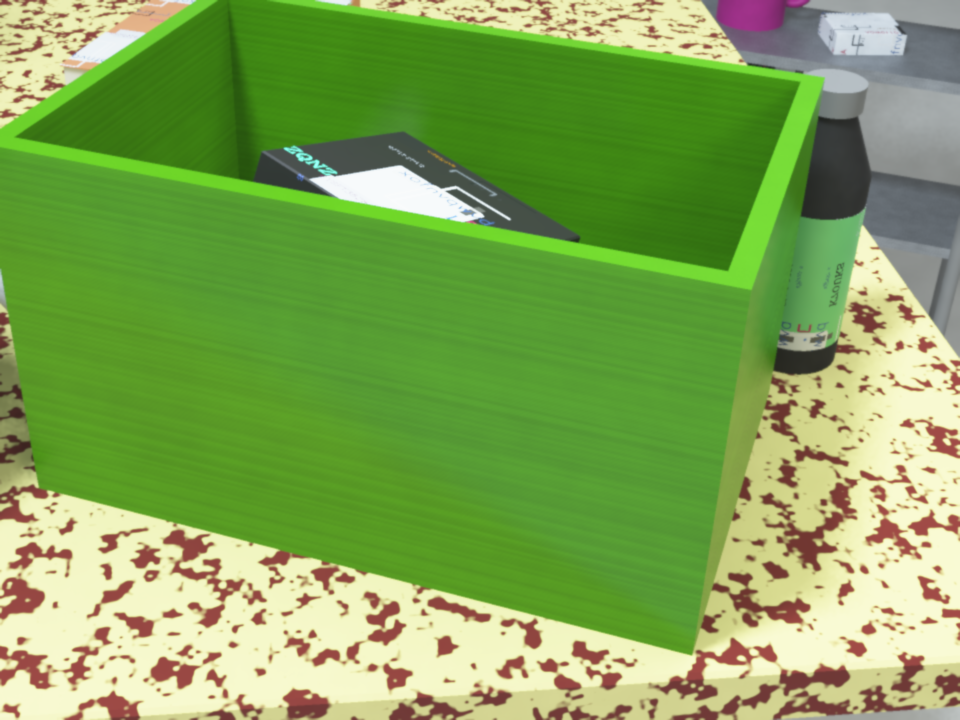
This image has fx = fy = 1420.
> What's the depth to the spot at pixel 256,462? Measure in cm. No need to be exact. Answer in a sentence.
The distance between the lens and the spot at pixel 256,462 is 59 cm.
> The spot at pixel 61,185 is it farther from camera than the spot at pixel 735,182? Reply YES or NO.
NO
> What's the depth to the spot at pixel 793,325? Measure in cm. No need to be exact. Answer in a sentence.
In this image, the depth of the spot at pixel 793,325 is roughly 72 cm.
> Say the depth of the spot at pixel 826,352. Measure in cm. No need to be exact. Answer in a sentence.
The estimated depth of the spot at pixel 826,352 from the camera is 74 cm.
> Distance of the spot at pixel 735,182 relative to the spot at pixel 61,185? Measure in cm. No need to be exact. Answer in a sentence.
The Euclidean distance from the spot at pixel 61,185 to the spot at pixel 735,182 measures 30 cm.
> Find the depth of the spot at pixel 806,582. Measure in cm. No need to be exact. Answer in a sentence.
Looking through the camera, the spot at pixel 806,582 is about 61 cm away.
